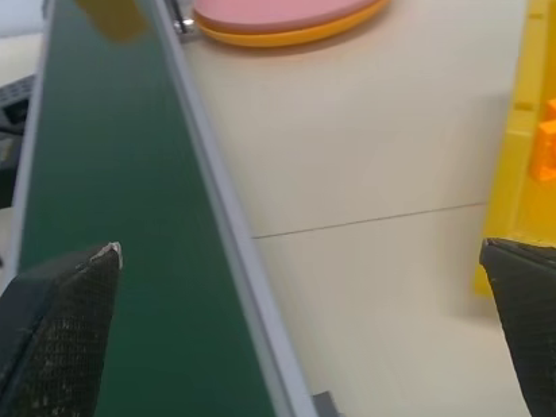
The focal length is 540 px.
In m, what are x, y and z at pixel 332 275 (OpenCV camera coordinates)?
(0.028, 0.035, 0.275)

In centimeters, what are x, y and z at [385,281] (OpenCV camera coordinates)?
(5.3, 3.6, 26.7)

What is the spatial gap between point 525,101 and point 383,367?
0.130m

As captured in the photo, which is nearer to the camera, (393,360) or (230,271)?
(230,271)

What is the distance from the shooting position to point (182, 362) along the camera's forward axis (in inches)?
6.74

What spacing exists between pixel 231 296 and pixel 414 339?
97 mm

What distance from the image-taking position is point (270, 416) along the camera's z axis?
152 millimetres

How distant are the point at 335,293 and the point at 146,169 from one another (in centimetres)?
11.3

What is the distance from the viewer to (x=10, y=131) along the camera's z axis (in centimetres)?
39.1

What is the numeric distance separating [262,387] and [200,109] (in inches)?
7.31

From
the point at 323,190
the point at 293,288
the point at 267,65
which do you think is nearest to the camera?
the point at 293,288

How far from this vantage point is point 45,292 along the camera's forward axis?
73 mm

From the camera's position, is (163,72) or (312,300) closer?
(312,300)

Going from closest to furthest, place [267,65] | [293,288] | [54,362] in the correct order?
[54,362] < [293,288] < [267,65]

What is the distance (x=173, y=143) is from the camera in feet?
0.913

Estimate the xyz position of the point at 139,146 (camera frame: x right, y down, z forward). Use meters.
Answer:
(-0.074, -0.033, 0.282)

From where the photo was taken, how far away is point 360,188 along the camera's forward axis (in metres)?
0.318

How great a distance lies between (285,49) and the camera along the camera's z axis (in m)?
0.484

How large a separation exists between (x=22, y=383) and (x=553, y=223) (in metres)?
0.263

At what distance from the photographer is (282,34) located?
0.457m

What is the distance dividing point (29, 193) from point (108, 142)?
51mm

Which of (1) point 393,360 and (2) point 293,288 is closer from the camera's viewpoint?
(1) point 393,360

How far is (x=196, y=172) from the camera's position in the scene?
25.5 cm
